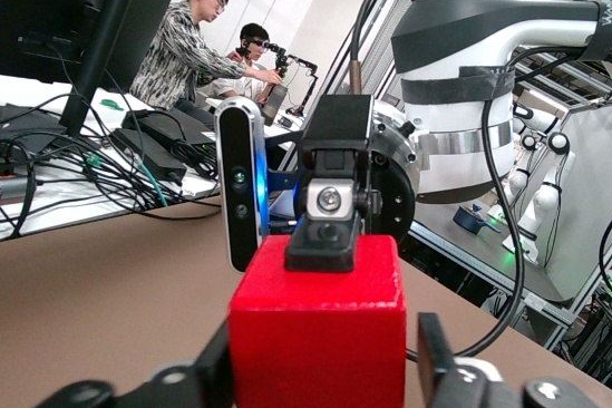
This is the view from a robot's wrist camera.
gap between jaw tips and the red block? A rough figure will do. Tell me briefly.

0.06 meters from the fingertips.

